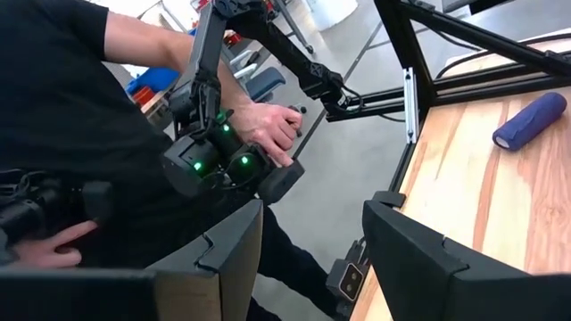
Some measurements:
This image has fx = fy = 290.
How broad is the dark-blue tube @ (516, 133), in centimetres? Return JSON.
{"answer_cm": 4.2}
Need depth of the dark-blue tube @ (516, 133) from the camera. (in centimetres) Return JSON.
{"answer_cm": 43.2}
